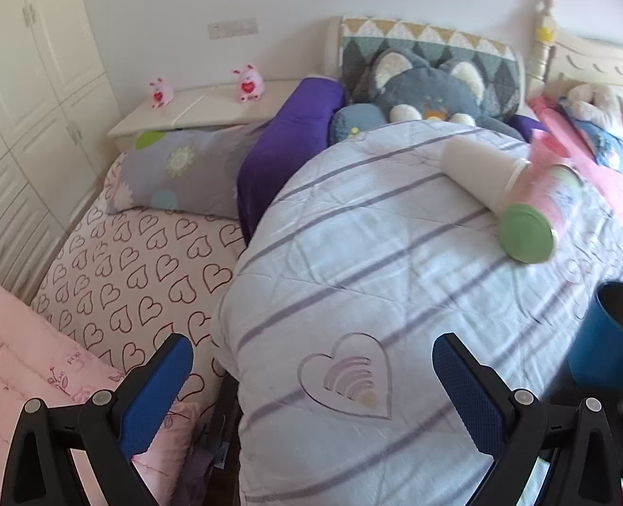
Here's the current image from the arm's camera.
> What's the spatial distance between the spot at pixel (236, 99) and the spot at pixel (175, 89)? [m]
Roughly 0.522 metres.
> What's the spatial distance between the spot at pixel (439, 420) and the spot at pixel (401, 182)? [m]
Roughly 0.247 metres.
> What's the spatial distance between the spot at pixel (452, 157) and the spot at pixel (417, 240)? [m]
Roughly 0.113 metres.
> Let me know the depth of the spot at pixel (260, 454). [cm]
Maybe 18.0 centimetres.
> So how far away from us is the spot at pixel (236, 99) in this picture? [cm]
I'd say 108.6 centimetres.
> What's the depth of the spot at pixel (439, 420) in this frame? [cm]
Looks like 16.3 centimetres.
